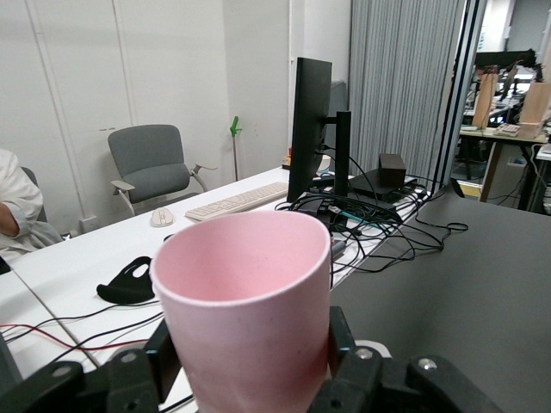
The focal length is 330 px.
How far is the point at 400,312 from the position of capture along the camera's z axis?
0.643 metres

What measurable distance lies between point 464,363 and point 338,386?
562 millimetres

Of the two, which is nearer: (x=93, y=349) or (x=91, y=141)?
(x=93, y=349)

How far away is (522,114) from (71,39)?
2845 millimetres

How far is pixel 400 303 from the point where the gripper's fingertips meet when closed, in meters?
0.582

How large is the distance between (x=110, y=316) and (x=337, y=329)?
2.118 feet

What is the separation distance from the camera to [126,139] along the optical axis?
190.5cm

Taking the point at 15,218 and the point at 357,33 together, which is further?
the point at 357,33

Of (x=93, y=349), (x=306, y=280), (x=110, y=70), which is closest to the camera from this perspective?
(x=306, y=280)

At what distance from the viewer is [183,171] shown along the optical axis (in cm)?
215.2

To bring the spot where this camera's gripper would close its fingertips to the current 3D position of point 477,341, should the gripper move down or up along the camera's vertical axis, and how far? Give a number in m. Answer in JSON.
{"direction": "down", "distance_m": 0.166}

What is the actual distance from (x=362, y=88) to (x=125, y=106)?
164.6 cm

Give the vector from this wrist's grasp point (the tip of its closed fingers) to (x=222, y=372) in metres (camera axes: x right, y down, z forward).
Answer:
(-0.008, -0.008, -0.054)

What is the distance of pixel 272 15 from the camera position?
2143 mm

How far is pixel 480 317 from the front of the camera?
630 mm

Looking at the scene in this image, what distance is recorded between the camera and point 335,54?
2363 mm

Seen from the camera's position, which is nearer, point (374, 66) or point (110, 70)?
point (110, 70)

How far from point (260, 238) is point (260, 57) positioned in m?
2.398

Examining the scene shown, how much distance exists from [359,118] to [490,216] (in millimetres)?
1673

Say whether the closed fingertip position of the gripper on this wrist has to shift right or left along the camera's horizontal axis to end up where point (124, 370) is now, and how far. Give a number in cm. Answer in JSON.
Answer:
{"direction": "left", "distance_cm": 3.9}

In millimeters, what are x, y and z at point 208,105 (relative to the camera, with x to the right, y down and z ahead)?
(-518, -782, 2486)

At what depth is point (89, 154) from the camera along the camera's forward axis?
1.945m

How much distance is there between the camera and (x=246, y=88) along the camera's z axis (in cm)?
246.7

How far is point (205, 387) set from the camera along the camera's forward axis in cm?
11.9

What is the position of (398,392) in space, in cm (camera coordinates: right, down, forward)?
(3.7, 5.6, 10.2)

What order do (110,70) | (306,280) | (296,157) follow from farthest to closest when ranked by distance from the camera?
(110,70) → (296,157) → (306,280)

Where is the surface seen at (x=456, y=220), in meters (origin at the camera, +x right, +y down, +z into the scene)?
(0.558, 0.033, 1.038)
